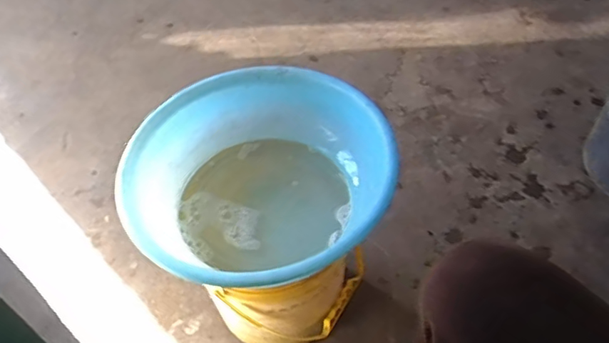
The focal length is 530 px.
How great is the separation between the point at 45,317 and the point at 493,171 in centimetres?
92.3

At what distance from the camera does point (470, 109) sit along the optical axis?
1.23 m

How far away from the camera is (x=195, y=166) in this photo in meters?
0.80

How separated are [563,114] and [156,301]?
96.9 centimetres

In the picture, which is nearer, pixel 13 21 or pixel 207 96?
pixel 207 96

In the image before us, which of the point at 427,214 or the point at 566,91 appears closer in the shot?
the point at 427,214

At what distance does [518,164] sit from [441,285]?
0.74 m

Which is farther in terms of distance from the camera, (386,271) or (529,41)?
(529,41)

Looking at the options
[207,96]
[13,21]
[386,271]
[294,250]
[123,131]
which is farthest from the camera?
[13,21]

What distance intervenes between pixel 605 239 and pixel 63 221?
1065 millimetres

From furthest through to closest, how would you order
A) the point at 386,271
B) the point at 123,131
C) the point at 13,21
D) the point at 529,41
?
the point at 13,21, the point at 529,41, the point at 123,131, the point at 386,271

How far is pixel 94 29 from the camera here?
148.6cm

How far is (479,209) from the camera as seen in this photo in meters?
1.05

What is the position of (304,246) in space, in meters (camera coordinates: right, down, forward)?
(0.000, 0.102, 0.716)

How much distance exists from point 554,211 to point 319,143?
550 mm

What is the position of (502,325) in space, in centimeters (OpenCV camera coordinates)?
(16.5, 12.8, 44.1)

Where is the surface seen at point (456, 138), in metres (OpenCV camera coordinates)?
(0.339, -0.074, 1.175)

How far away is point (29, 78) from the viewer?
1371 mm

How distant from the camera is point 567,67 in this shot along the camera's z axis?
1303 mm

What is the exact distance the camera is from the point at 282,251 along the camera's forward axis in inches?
27.83

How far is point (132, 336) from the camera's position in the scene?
91.2cm

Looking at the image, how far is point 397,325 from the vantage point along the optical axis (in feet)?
2.97

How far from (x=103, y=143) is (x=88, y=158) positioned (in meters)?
0.05
